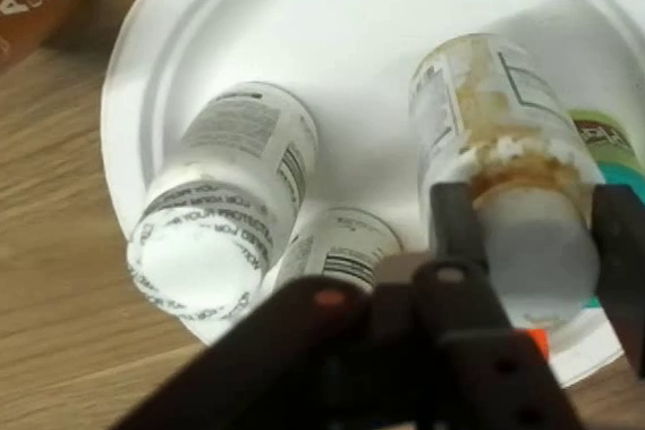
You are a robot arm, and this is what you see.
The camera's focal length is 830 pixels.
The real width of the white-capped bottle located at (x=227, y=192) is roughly 4.3 centimeters.
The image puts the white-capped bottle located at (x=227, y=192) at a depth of 23.8 centimeters.
